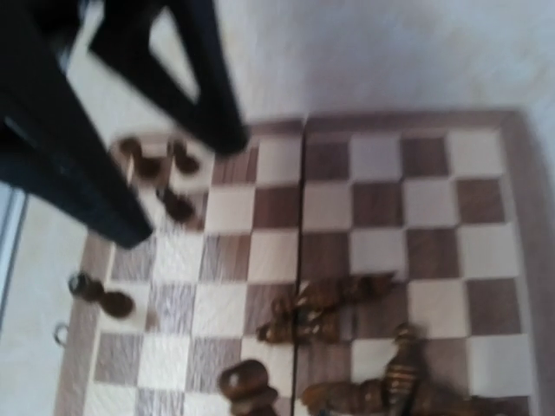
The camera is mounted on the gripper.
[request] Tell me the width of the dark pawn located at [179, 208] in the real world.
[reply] 1.4 centimeters
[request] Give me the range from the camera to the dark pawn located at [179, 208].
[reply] 26.5 centimeters
